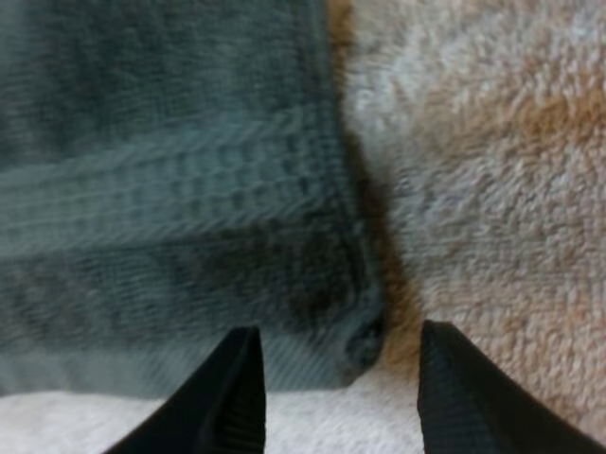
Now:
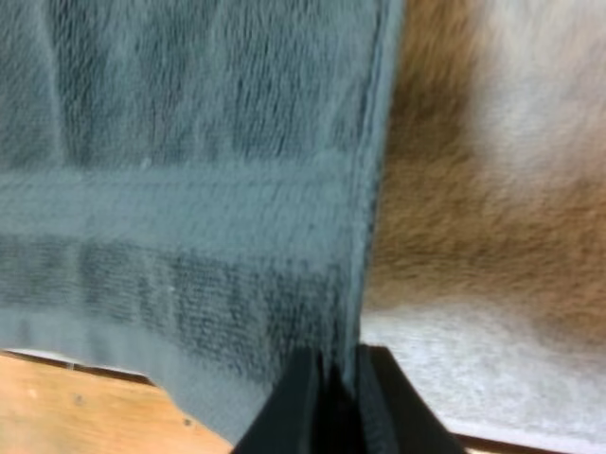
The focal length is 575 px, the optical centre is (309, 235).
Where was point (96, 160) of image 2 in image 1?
out of view
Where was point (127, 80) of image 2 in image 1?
out of view
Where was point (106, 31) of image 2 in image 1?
out of view
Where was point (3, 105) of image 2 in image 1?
out of view
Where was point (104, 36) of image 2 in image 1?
out of view
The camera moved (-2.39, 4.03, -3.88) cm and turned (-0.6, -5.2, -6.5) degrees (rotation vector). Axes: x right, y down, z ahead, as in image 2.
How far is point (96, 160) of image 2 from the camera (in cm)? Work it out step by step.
Match in image 1: out of view, so can't triangulate
Depth: about 18.6 cm
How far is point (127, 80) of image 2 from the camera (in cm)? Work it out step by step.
Match in image 1: out of view, so can't triangulate
Depth: about 17.0 cm
